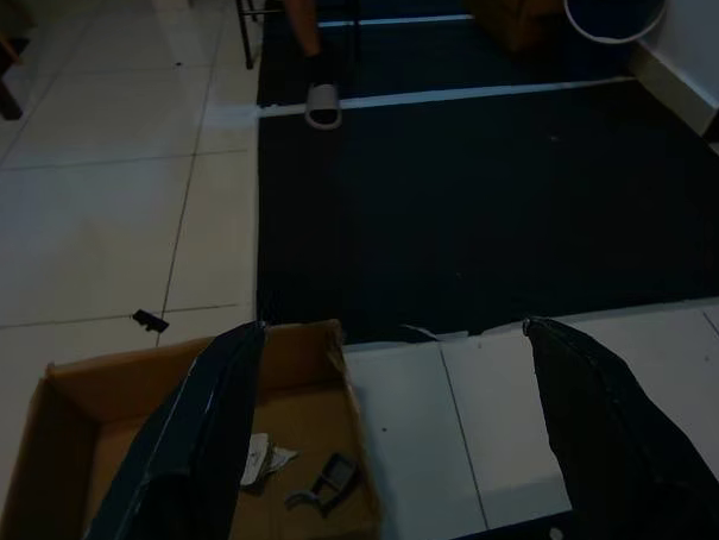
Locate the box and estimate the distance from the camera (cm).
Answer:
(300, 420), 82.2 cm

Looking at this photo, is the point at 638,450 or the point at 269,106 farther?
the point at 269,106

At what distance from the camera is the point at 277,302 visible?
3.237 ft

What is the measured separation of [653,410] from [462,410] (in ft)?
2.644

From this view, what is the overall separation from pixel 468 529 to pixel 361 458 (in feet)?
0.641

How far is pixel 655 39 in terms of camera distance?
55.69 inches

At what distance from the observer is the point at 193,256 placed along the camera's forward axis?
1074mm

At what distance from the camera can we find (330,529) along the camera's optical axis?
0.711m

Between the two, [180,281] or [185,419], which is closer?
[185,419]

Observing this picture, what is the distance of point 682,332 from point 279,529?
0.805 metres

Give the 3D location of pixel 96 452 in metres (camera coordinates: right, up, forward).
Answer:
(-0.429, -0.298, 0.790)

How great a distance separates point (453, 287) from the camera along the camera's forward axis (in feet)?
3.277

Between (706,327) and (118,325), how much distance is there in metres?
1.146

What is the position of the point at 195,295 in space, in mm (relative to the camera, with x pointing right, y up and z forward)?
(-341, -54, 1006)

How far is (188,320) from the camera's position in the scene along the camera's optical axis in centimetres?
96.9

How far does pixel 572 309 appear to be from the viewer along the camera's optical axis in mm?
957

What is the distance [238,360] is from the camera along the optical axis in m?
0.090

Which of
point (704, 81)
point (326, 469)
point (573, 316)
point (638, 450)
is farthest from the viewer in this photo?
point (704, 81)
